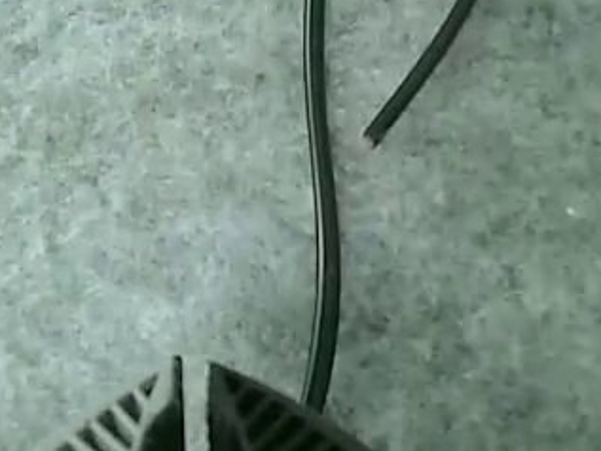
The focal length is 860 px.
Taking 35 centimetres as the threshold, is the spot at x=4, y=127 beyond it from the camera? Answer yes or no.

no

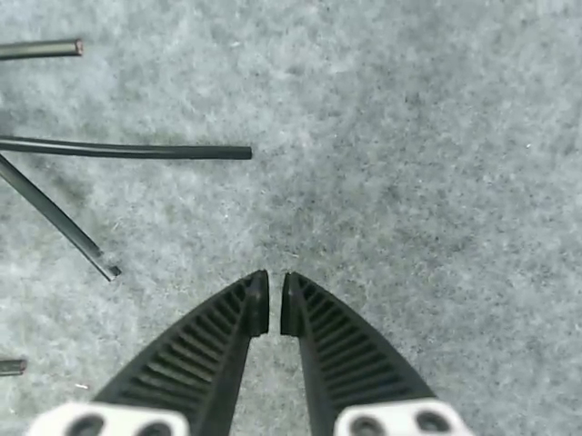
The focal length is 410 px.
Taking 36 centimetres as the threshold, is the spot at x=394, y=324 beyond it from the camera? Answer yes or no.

no

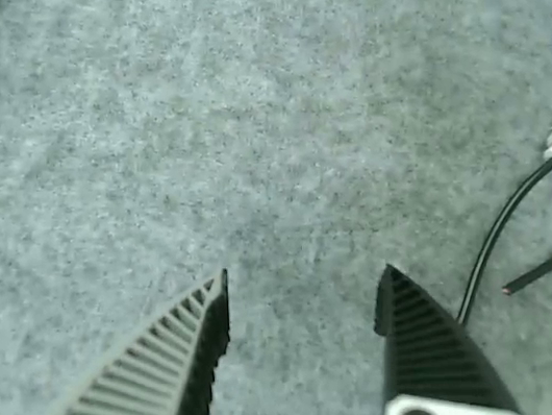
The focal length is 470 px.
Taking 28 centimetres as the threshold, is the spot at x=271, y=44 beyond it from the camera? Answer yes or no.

no

